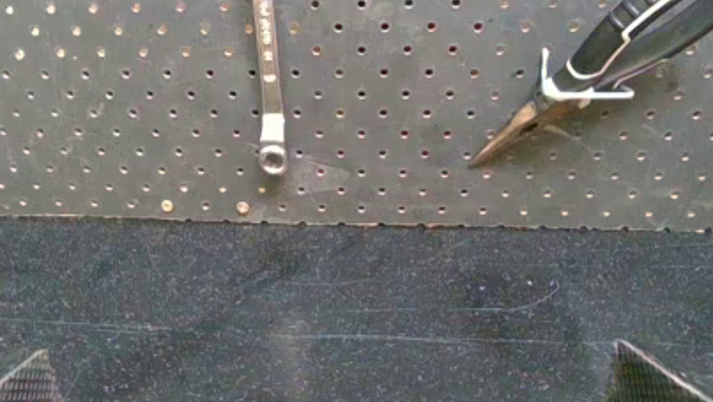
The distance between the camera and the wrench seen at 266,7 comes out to 0.311 m.
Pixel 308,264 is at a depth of 0.354 m.
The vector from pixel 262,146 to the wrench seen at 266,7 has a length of 0.080 m.
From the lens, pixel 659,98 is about 0.338 m away.
